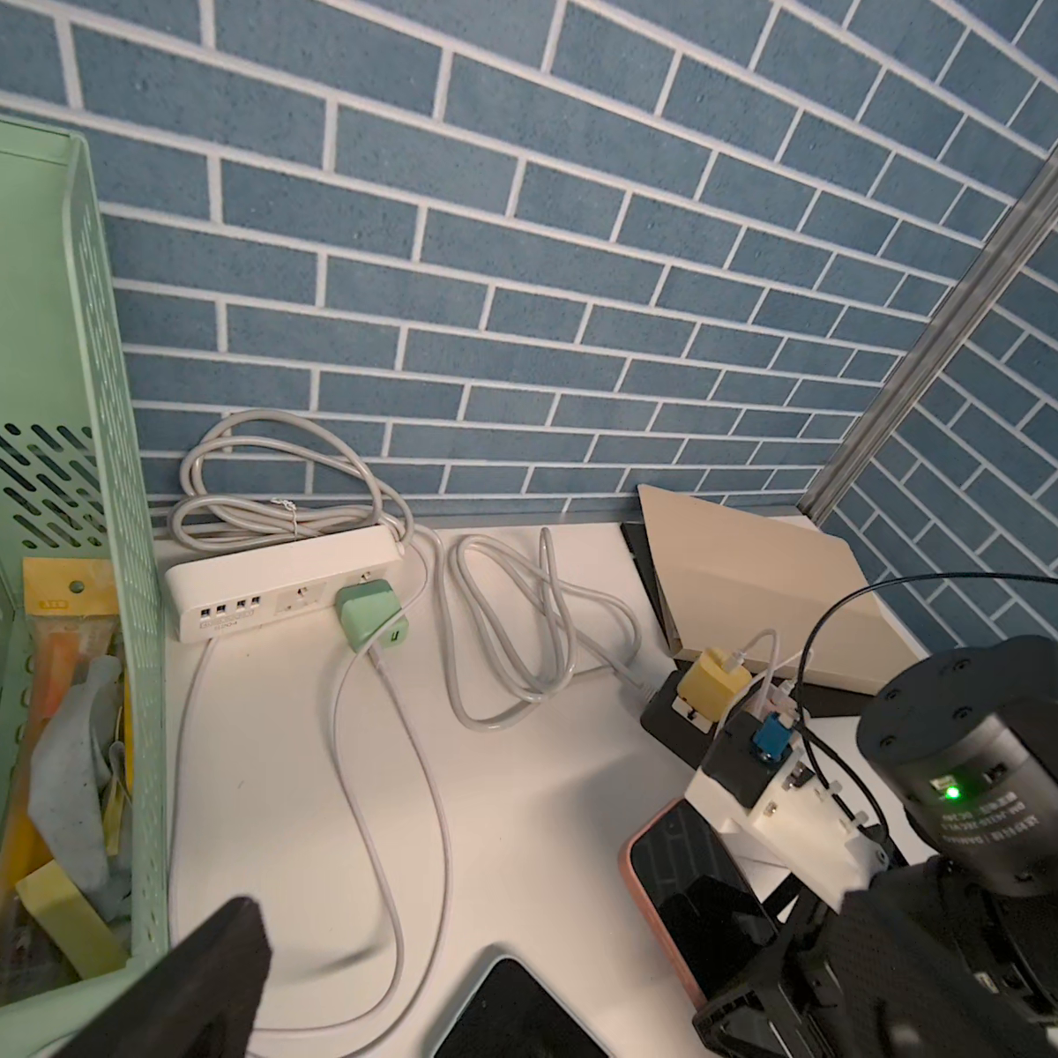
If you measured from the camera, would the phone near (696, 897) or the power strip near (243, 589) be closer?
the phone
